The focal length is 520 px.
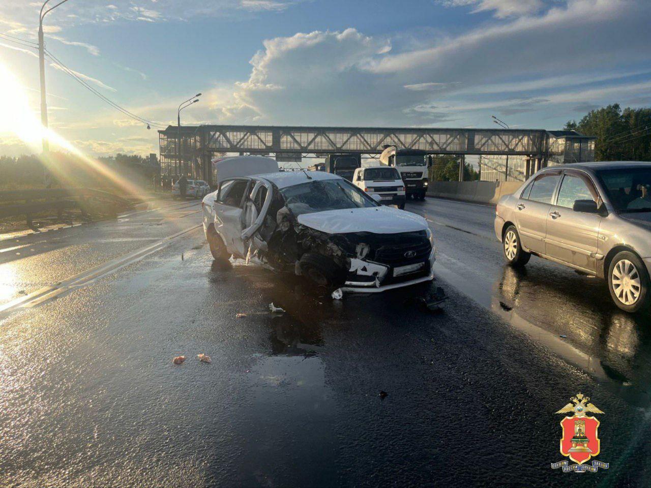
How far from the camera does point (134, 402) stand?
3770mm

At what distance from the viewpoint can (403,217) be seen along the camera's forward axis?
7371 mm

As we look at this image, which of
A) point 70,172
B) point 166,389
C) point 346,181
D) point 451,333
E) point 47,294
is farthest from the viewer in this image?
point 70,172

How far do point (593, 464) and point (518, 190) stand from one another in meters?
6.76

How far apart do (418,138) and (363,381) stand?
66.9 m

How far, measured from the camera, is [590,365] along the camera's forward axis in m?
4.35

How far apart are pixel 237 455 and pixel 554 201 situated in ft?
21.0

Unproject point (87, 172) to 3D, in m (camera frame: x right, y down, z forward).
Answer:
(-28.27, -8.48, 61.44)

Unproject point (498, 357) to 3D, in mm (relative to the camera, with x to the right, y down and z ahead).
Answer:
(1521, 994, 4547)

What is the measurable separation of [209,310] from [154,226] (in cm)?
1291

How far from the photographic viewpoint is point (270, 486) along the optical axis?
2.70 meters

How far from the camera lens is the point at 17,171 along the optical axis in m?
56.7

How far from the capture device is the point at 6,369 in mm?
4523

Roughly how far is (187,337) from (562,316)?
4.15 m

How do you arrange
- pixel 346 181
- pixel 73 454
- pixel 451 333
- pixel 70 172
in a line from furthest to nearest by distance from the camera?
pixel 70 172 → pixel 346 181 → pixel 451 333 → pixel 73 454

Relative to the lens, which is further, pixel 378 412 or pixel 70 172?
pixel 70 172

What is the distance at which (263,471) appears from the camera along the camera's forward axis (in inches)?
111

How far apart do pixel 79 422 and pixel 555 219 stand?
6.55 meters

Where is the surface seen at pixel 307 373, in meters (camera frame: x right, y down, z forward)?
(-0.15, 1.07, 4.25)

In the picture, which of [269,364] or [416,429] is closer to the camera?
[416,429]

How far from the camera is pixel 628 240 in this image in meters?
5.93

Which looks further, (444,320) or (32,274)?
(32,274)

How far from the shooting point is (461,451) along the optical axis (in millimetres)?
3008
